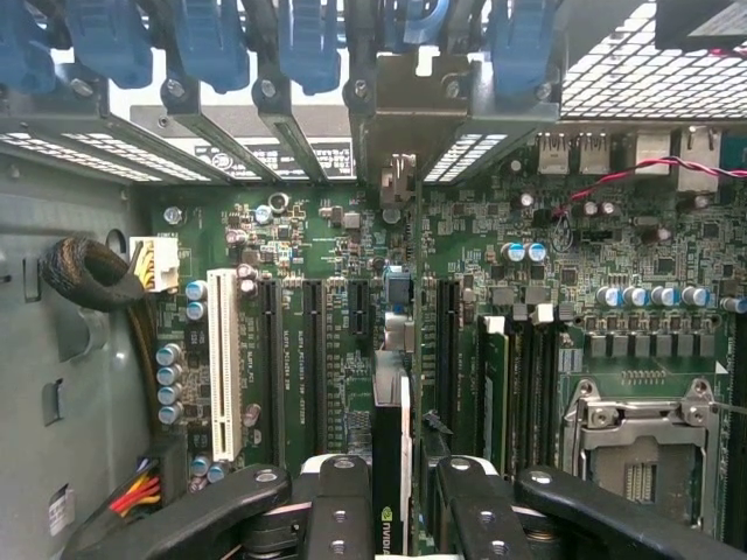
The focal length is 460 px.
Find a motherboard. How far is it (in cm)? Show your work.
Pixel: (558, 327)
Edge pixels: (158, 318), (733, 347)
Size in the image = √((733 - 158)² + (347 - 318)²) = 576 px
Actual size ≈ 27.3 cm
Depth = focal length · actual size / size in the image = 460 · 27.3 / 576 = 21.8 cm
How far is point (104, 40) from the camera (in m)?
0.087
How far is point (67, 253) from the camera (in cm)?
15.0
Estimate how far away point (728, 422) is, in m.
0.221
